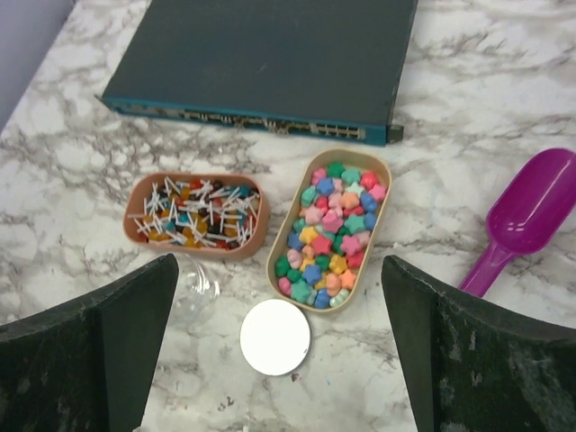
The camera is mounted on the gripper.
Input: In this picture, how far from the camera is the purple scoop located at (531, 211)? Roughly is fine.
Output: 34 centimetres or so.
Input: Relative to the gripper, is the beige tray located at (142, 189) on the left?
Output: yes
Input: How far sideways must you move the gripper to be aligned with the purple scoop located at (531, 211)? Roughly is fine.
Output: Should be 24 centimetres right.
